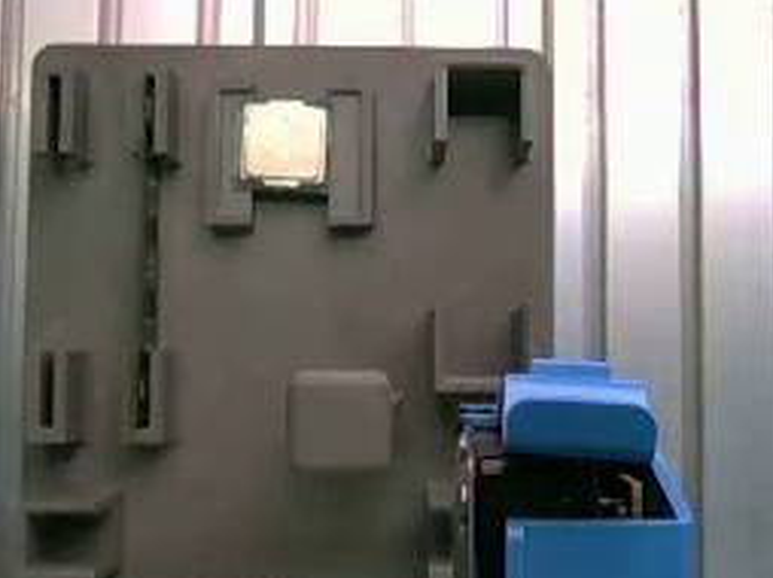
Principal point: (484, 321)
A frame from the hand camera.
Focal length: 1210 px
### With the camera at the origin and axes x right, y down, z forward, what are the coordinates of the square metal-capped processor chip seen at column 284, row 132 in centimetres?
(-7.8, -7.3, 46.7)

